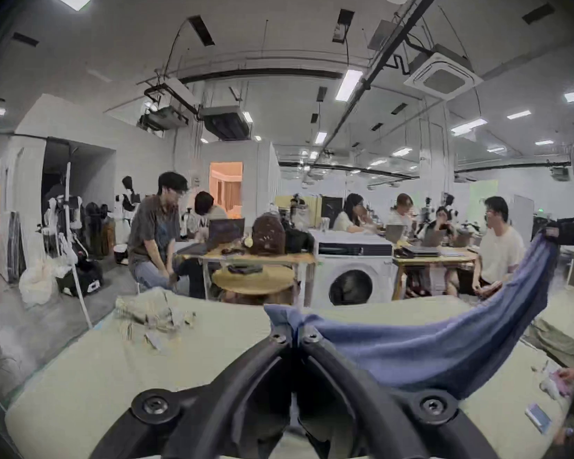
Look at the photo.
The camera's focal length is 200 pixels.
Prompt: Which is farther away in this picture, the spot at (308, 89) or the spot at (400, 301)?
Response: The spot at (308, 89).

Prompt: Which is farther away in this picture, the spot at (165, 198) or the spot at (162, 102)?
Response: The spot at (162, 102).

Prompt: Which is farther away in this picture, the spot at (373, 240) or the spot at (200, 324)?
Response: The spot at (373, 240).

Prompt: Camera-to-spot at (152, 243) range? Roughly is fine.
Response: ~1.2 metres.

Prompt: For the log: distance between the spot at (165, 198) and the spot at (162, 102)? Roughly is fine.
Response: ~4.6 metres.

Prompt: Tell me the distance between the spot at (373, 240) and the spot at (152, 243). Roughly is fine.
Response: ~1.6 metres.

